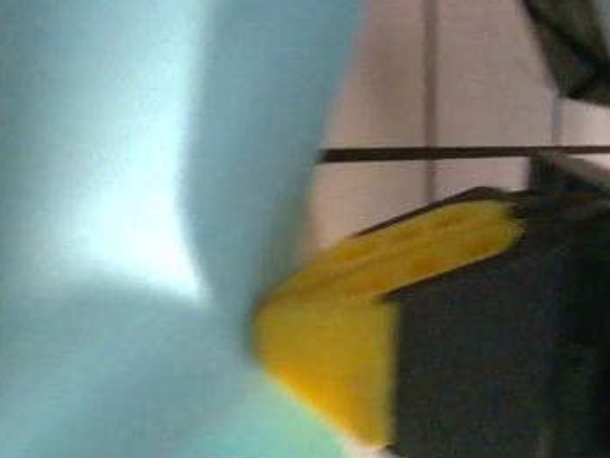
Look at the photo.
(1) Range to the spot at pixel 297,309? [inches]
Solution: 6.2
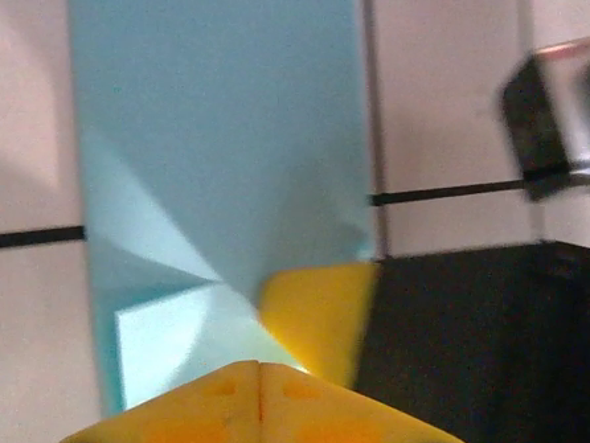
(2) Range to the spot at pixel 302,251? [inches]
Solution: 6.7
